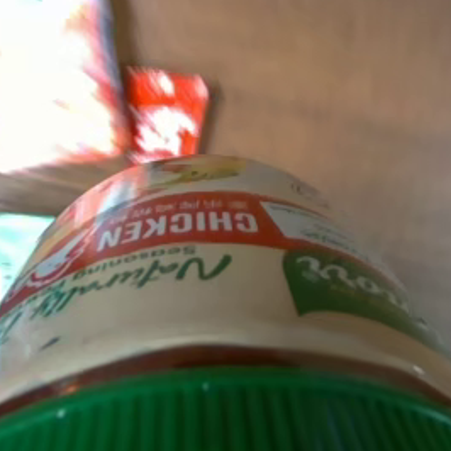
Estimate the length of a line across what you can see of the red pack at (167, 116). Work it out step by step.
Real size: about 3.1 cm
Edges: (131, 116), (204, 116)
Size in the image = 204 - 131 = 73 px
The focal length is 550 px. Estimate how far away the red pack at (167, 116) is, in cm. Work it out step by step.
Distance from the camera = focal length * real size / size in the image = 550 * 3.1 / 73 = 23.4 cm
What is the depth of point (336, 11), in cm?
23.9
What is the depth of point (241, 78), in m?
0.243
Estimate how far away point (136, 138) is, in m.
0.236
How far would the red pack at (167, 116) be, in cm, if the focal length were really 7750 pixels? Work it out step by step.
Distance from the camera = focal length * real size / size in the image = 7750 * 3.1 / 73 = 329.1 cm
